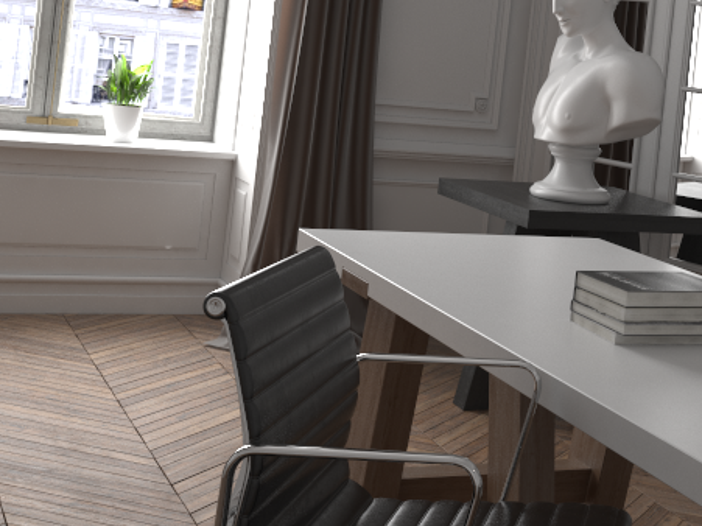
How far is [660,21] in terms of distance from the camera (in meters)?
5.22

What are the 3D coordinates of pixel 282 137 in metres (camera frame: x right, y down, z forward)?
(-0.27, -0.49, 5.46)

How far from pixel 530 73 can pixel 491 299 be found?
10.0 ft

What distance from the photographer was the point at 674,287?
8.72 ft

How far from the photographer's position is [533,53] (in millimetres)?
5805

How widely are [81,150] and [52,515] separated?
7.52 feet

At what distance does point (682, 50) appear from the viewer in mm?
5120

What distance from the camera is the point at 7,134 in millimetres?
5763

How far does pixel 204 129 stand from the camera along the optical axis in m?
6.21

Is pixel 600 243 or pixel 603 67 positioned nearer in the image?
pixel 600 243

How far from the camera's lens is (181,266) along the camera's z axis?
598cm

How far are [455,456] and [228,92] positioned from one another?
439 cm

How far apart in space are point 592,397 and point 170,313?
3.93 metres

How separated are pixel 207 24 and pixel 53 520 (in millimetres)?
3115

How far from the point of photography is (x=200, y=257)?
19.7ft

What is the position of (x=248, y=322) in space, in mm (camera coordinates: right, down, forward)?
(-137, 78, 1949)

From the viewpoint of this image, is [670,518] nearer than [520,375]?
No

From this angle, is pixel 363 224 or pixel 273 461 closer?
pixel 273 461

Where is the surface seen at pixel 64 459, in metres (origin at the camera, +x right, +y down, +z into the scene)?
(-0.78, 0.53, 4.11)

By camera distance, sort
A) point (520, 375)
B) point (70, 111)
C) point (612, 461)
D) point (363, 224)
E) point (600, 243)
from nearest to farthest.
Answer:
point (520, 375)
point (612, 461)
point (600, 243)
point (363, 224)
point (70, 111)

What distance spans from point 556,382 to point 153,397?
264 centimetres

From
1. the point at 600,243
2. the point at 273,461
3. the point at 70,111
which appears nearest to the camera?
the point at 273,461

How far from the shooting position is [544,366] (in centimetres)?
240
